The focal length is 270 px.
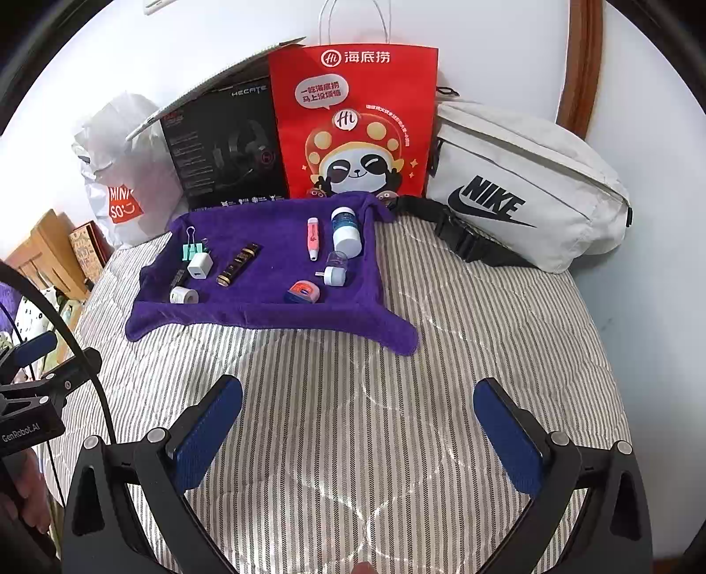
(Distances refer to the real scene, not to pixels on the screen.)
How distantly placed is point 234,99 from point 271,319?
1.095 ft

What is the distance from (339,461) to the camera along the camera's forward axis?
21.5 centimetres

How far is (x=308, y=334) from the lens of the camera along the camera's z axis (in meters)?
0.299

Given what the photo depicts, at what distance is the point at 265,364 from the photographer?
0.276m

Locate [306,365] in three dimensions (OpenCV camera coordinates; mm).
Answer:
(-55, 69, 276)

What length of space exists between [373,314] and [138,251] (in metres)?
0.492

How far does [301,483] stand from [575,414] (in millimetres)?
306

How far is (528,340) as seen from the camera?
11.16 inches

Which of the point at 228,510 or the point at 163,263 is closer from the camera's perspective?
the point at 228,510

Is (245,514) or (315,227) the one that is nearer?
(245,514)

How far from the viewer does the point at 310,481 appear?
20.2 cm

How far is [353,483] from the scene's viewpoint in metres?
0.201

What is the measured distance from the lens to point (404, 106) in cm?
30.9

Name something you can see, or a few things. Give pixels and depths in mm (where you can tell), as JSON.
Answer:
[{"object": "small clear-capped plug", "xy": [334, 270]}, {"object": "grey Nike pouch", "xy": [521, 194], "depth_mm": 303}, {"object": "white bottle", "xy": [347, 232], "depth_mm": 342}, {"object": "orange-and-blue tin", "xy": [302, 292], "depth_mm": 304}, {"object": "red panda bag", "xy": [358, 124], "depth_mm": 331}, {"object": "pink pen", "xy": [312, 239], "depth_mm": 371}]

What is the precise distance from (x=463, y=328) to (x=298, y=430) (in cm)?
21.2

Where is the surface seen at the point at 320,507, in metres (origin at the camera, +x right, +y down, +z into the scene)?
(-0.034, 0.184, 0.187)

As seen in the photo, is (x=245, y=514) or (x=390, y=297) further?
(x=390, y=297)

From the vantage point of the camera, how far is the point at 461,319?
30.6 cm
